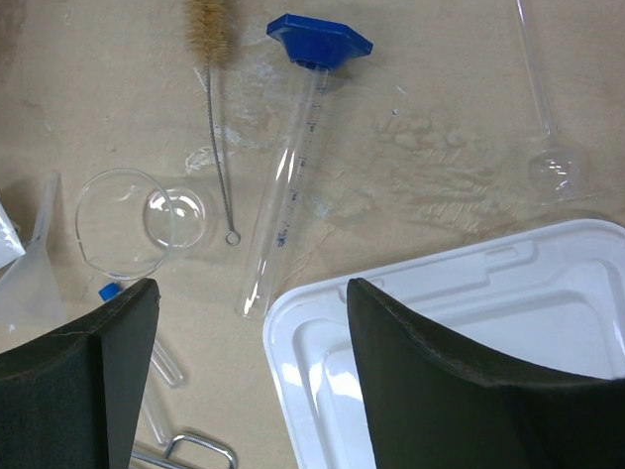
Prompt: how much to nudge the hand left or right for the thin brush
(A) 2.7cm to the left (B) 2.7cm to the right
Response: A

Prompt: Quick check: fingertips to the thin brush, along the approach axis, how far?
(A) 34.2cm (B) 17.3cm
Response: B

